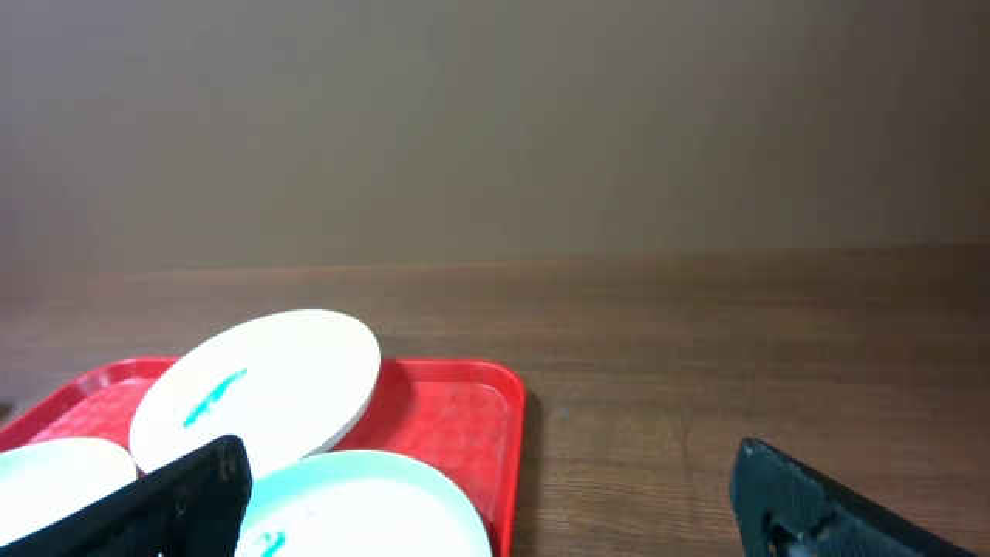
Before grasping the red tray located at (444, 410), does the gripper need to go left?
Yep.
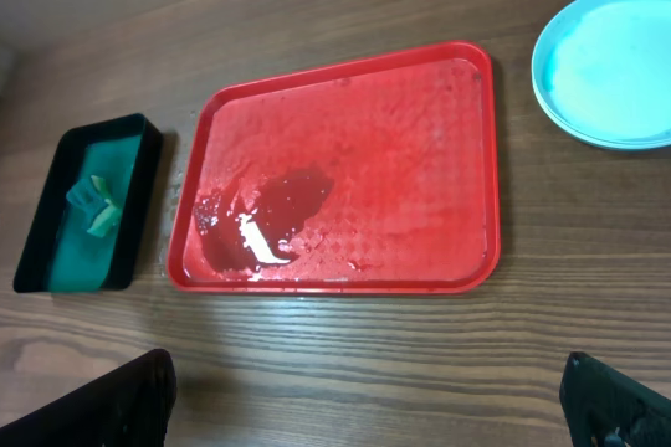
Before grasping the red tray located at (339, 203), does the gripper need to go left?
Yep.
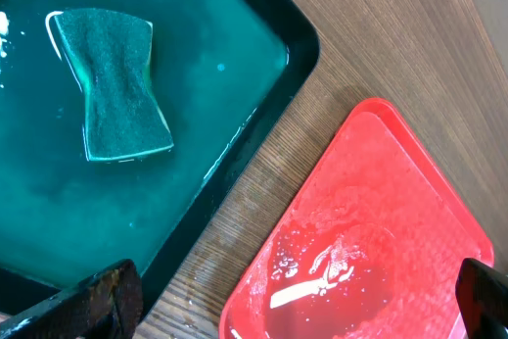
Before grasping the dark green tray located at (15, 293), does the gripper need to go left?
Yep.
